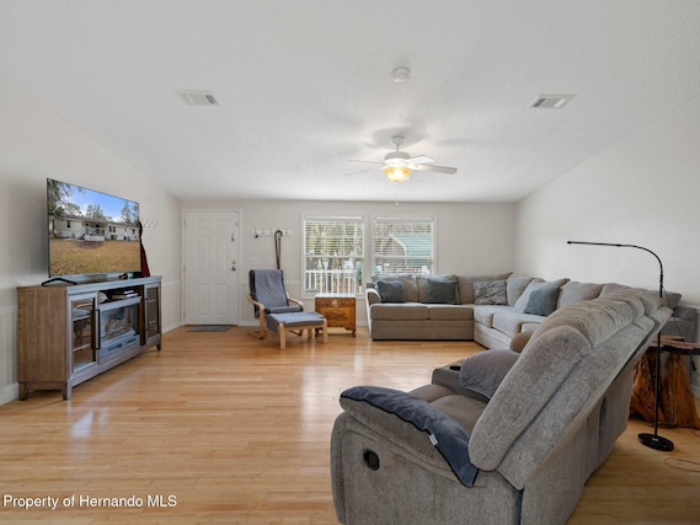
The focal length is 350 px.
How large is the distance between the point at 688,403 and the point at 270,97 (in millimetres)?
3793

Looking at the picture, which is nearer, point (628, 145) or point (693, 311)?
point (693, 311)

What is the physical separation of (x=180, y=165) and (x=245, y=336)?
262cm

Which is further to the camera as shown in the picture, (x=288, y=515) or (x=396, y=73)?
(x=396, y=73)

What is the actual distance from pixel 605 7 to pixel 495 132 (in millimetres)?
1595

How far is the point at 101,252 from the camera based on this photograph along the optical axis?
11.6 ft

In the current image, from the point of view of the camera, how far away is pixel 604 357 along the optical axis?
1.04 m

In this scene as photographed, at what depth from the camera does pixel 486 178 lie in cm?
505

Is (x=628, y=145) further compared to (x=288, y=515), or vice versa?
(x=628, y=145)

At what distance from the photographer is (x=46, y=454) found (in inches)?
80.3

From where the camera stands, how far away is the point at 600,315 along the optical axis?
1.16 m

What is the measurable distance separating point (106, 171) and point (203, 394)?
2.85 m

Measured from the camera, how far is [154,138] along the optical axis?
3.65m

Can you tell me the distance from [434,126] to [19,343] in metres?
3.98

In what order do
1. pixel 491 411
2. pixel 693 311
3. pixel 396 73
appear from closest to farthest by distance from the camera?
pixel 491 411
pixel 396 73
pixel 693 311

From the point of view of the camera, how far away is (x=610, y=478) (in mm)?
1862

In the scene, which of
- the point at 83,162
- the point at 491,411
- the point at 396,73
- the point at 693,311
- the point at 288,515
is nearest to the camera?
the point at 491,411

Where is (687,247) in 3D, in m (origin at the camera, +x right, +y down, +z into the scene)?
(2.86, -0.12, 3.00)

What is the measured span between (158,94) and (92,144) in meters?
1.57

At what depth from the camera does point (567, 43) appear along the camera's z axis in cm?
217

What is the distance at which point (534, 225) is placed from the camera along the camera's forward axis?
18.9 ft

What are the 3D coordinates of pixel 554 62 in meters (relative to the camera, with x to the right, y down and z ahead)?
(1.36, -1.33, 2.34)

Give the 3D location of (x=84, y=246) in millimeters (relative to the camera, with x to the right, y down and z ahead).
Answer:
(-2511, -149, 3284)
